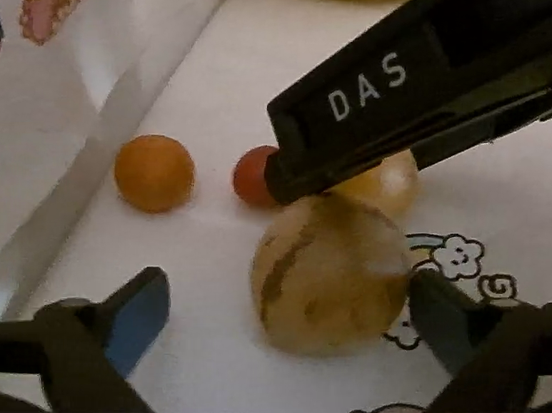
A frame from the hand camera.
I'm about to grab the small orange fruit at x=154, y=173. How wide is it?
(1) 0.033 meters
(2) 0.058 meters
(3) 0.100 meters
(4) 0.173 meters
1
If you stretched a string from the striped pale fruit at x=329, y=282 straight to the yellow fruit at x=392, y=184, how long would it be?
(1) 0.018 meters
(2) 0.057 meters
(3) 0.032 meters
2
